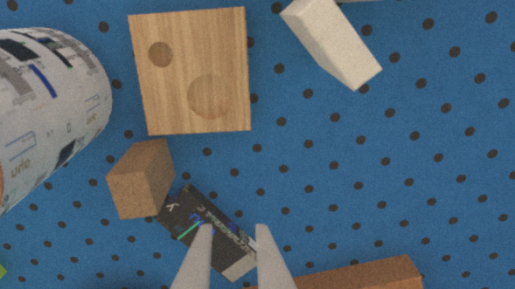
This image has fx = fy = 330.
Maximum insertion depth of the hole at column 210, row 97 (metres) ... 0.006
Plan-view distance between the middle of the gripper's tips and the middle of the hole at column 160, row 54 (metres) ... 0.062
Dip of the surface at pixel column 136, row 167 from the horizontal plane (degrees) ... 90
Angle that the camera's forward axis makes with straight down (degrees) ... 22
